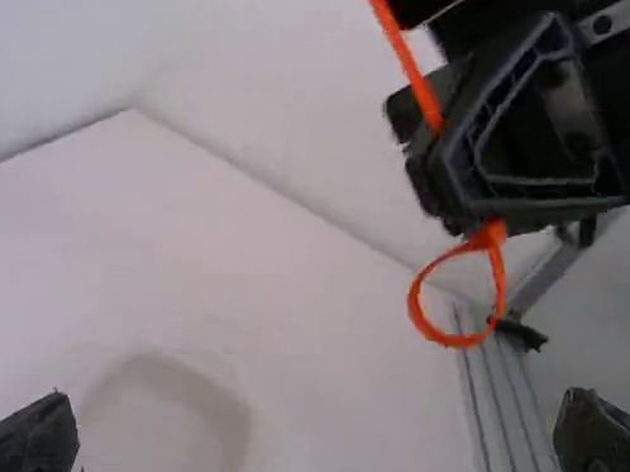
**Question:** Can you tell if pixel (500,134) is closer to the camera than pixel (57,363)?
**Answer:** Yes.

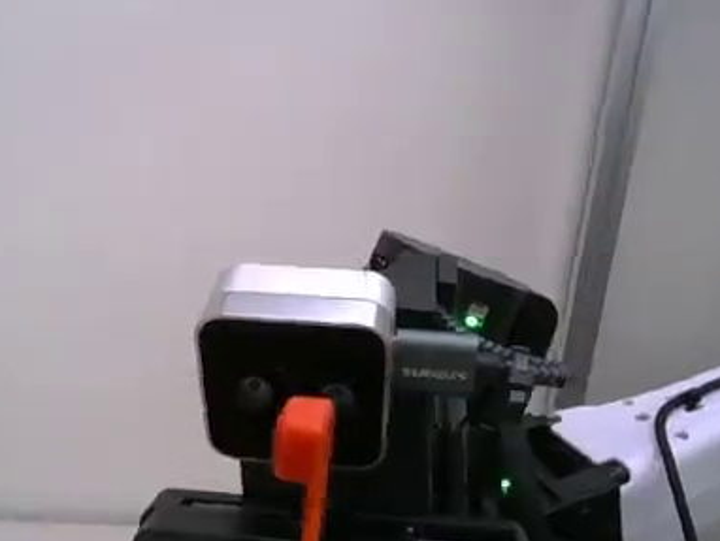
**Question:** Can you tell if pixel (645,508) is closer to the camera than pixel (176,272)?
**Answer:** Yes.

